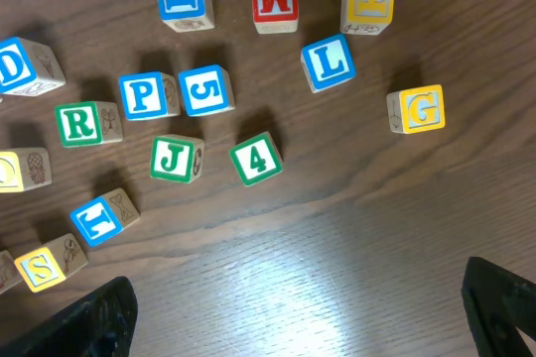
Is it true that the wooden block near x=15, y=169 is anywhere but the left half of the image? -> no
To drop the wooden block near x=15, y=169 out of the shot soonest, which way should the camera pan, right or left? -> right
